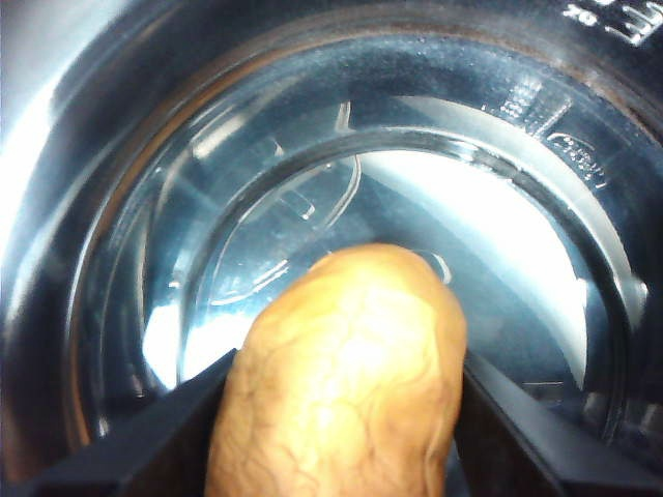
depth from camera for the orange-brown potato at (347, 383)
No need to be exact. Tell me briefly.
It's about 8 cm away.

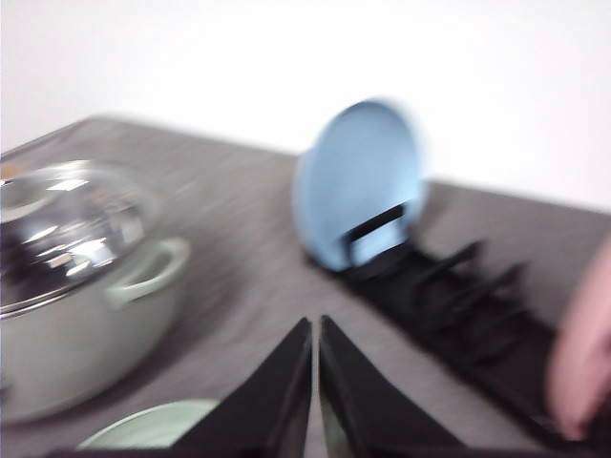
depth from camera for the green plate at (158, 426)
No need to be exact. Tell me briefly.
It's about 36 cm away.

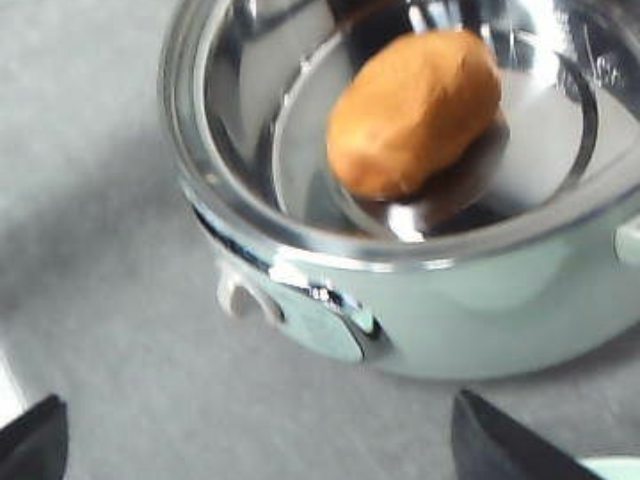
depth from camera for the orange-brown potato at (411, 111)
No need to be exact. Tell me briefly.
It's about 36 cm away.

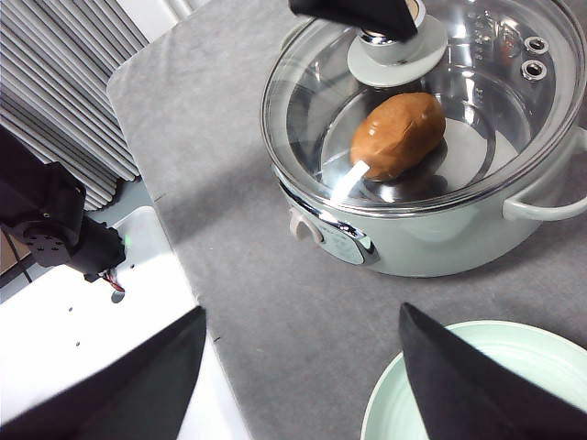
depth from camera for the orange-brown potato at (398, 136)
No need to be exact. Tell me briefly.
It's about 34 cm away.

